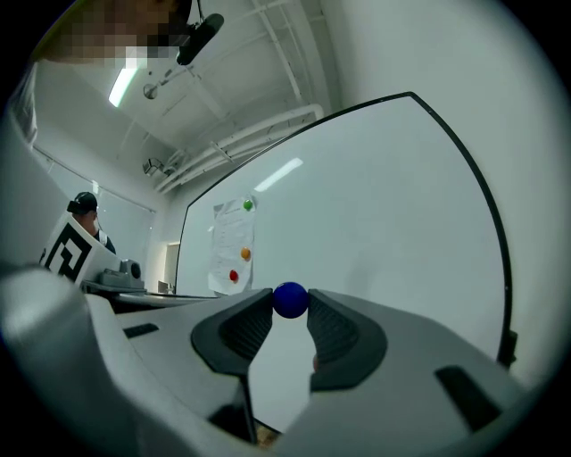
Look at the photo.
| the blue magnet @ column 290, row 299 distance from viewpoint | 10.8 centimetres |
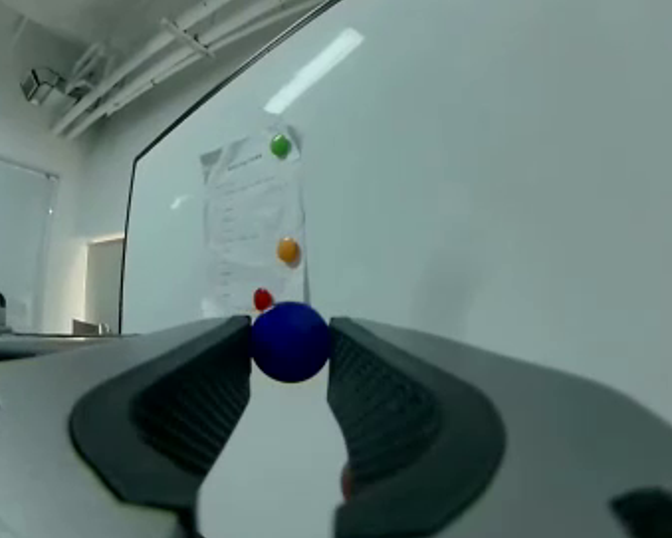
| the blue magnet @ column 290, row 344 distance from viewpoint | 12.3 centimetres |
